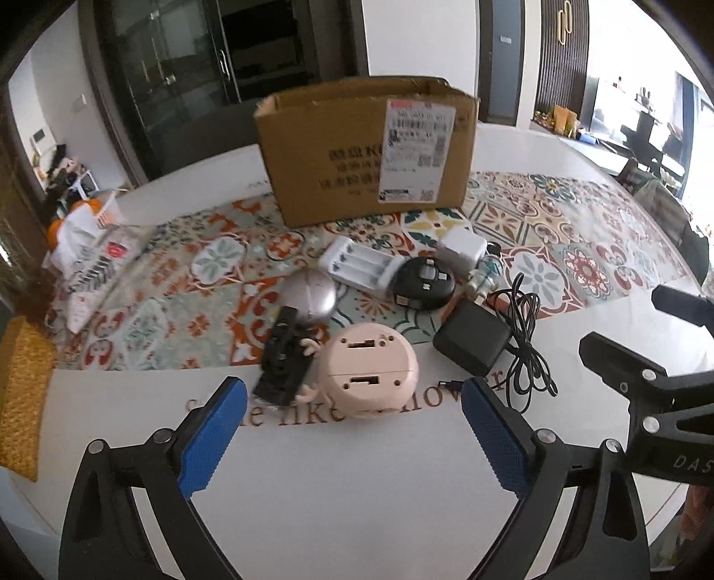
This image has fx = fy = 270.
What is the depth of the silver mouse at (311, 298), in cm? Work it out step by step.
Actual size ≈ 5.1 cm
Endpoints: (283, 284), (334, 309)
Size in pixels = √((334 - 283)² + (309 - 284)²) = 57 px
Distance from the camera = focal length · actual size / size in pixels = 270 · 5.1 / 57 = 24.2 cm
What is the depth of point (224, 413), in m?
0.088
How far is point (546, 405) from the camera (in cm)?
17.7
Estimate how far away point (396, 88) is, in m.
0.303
